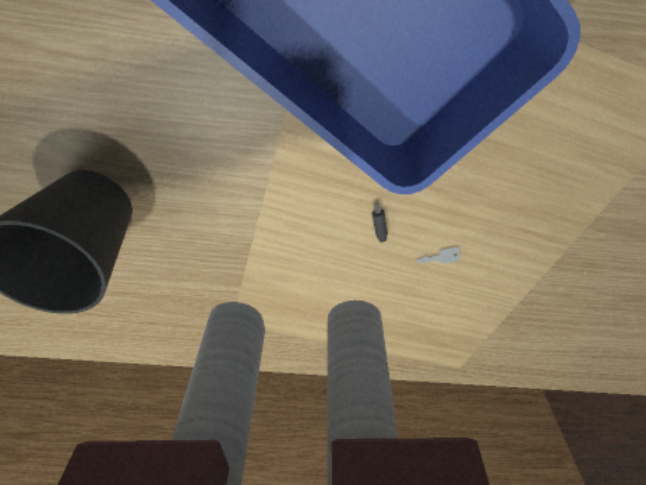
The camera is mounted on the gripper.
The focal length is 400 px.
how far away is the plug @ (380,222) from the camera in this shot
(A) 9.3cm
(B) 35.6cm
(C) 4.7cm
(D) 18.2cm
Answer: (B)
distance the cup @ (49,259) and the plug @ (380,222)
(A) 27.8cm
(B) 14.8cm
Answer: (A)
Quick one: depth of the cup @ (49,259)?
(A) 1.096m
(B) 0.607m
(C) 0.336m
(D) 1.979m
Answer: (C)
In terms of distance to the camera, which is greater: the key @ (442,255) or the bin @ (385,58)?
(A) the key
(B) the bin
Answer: (A)
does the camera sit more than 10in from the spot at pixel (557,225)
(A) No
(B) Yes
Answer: (B)
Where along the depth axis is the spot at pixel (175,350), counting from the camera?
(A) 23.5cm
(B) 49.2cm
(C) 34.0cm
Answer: (B)
